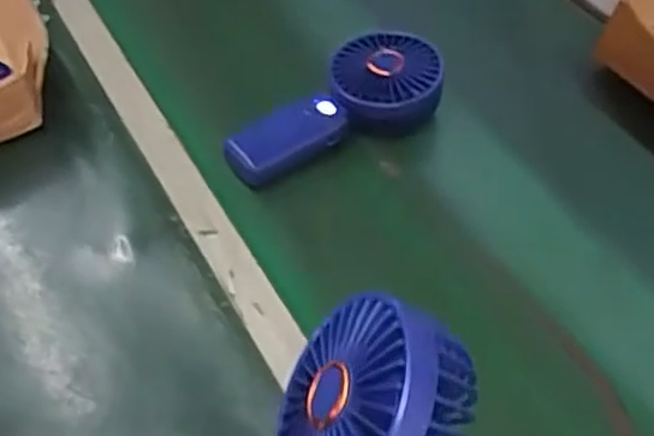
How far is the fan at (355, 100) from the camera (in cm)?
61.3
